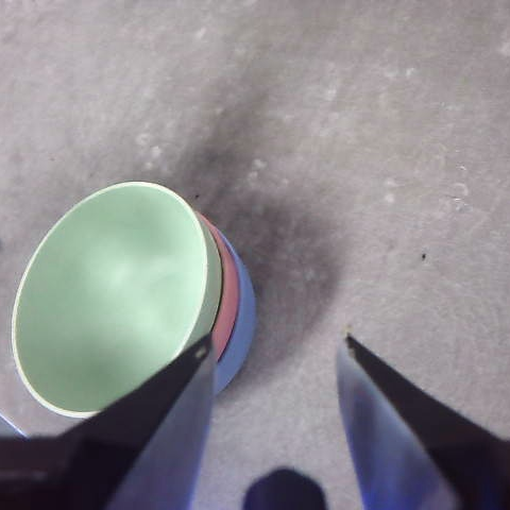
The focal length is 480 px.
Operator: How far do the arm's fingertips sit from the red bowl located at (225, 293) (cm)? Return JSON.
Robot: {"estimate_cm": 15.6}
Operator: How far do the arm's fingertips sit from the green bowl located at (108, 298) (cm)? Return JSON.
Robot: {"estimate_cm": 26.6}
